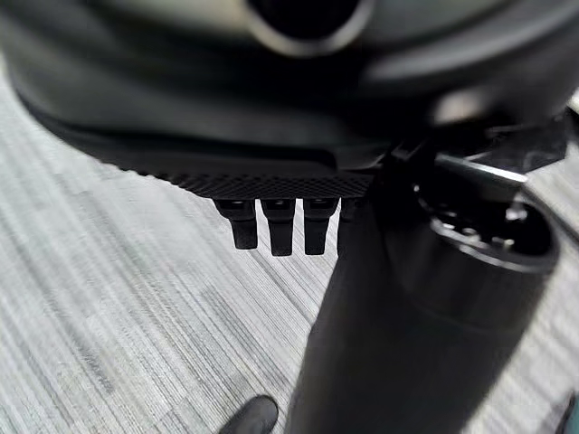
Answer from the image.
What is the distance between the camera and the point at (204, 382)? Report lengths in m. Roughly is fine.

It's roughly 0.55 meters from the lens.

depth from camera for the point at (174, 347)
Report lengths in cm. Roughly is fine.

The point at (174, 347) sits about 56 centimeters away.

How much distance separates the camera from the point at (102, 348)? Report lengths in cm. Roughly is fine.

Roughly 54 centimeters.

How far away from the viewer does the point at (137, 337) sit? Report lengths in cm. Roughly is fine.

The camera is 56 centimeters from the point at (137, 337).

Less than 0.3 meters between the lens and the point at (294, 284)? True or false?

false

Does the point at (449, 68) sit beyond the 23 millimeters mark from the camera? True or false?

true

